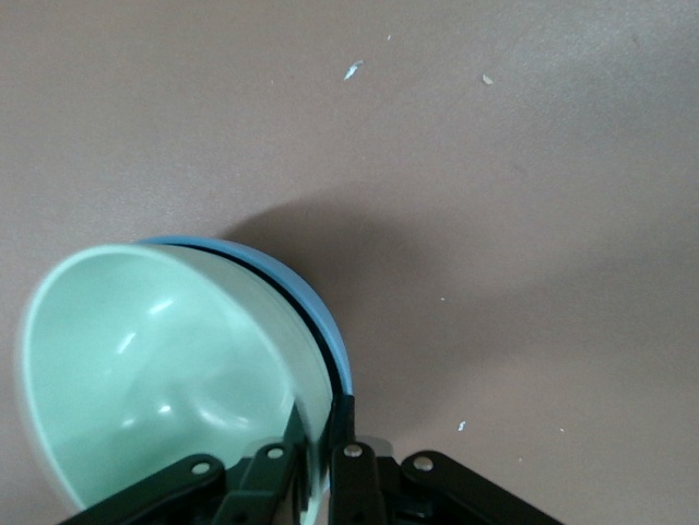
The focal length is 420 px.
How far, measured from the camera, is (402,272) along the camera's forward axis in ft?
0.652

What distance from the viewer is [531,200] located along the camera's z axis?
0.596 ft

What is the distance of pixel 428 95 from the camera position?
7.05 inches

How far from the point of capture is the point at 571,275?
18.6cm

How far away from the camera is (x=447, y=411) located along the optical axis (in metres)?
0.211

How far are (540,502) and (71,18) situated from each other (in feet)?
1.077

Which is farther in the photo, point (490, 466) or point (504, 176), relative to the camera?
point (490, 466)

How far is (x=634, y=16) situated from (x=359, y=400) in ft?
0.667

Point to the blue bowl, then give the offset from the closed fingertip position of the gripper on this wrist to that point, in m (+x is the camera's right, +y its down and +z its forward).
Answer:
(320, 311), offset (-0.002, -0.041, 0.004)

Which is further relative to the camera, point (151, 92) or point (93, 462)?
point (151, 92)

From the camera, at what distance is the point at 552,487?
21.0 centimetres

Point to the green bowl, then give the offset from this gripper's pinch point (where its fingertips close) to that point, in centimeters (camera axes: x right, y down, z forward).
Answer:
(152, 361), offset (-7.7, -1.7, 2.1)

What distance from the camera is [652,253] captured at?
17.8 centimetres

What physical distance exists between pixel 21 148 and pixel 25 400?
15.7 centimetres

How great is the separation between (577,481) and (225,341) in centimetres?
18.4

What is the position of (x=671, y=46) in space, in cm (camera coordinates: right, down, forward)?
(12.2, -8.3, 16.1)

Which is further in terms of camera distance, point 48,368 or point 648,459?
point 648,459

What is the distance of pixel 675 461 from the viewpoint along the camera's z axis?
19.6cm

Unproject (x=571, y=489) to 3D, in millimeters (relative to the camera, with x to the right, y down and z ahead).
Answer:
(109, 112, 209)
